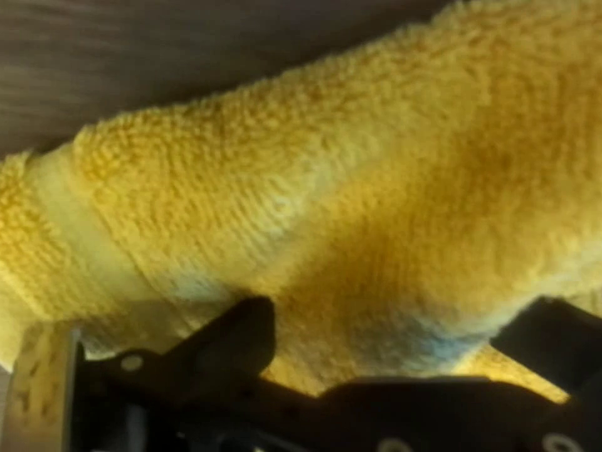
Question: How far from the camera would you say pixel [12, 47] is? Roughly is fine.
Answer: 10 cm

Question: Measure pixel [34, 24] to the towel at [327, 200], straight line. Roughly is fine.
Answer: 8 cm

Question: How far back from the lens is the towel at [327, 200]? Roughly is fine.
Answer: 12 cm

